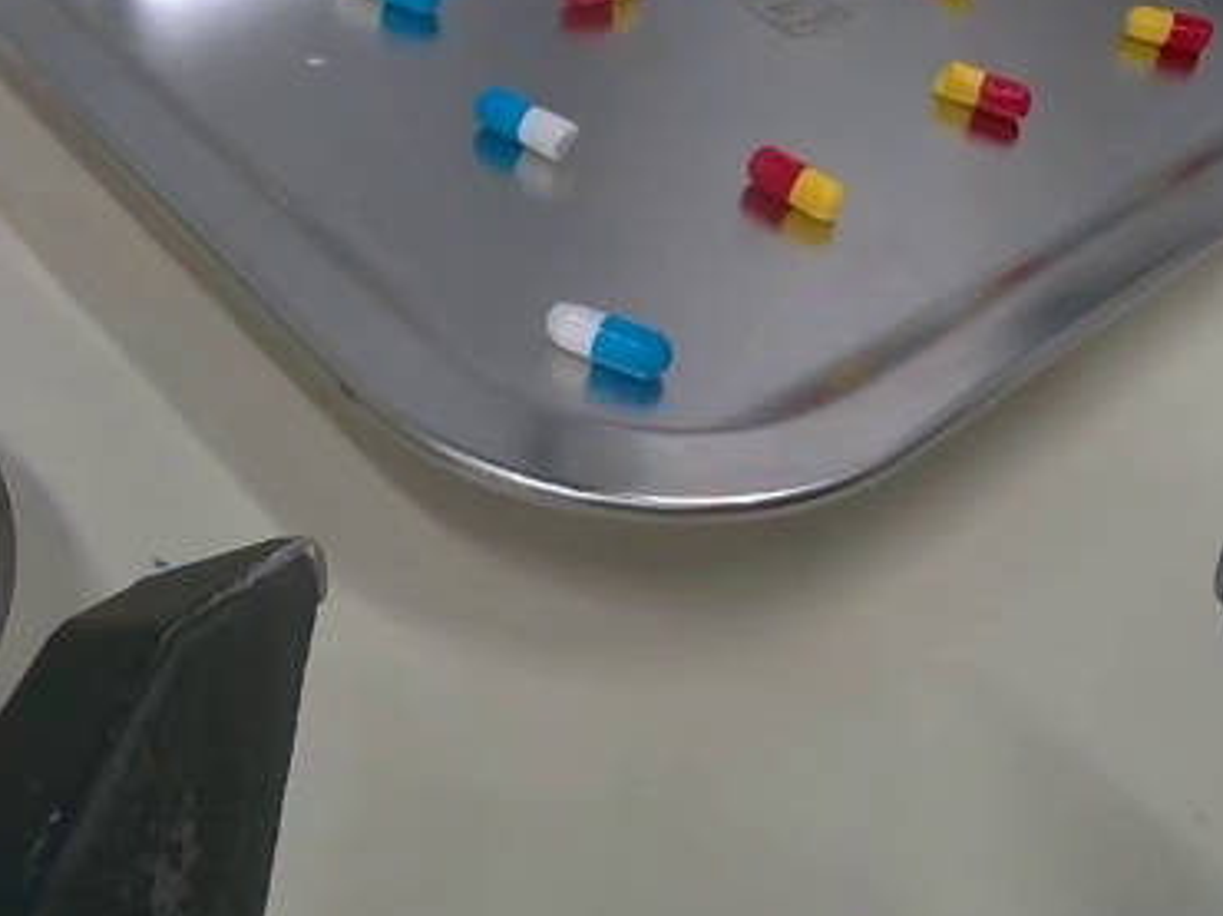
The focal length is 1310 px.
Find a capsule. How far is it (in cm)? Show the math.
Position in the image: (616, 342)
Edges: (545, 319), (668, 360)
Size in pixels = √((668 - 545)² + (360 - 319)²) = 130 px
True size ≈ 1.9 cm
Depth = focal length · true size / size in pixels = 1310 · 1.9 / 130 = 19.1 cm
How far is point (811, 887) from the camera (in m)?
0.14
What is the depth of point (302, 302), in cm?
15.7
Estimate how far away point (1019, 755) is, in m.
0.16
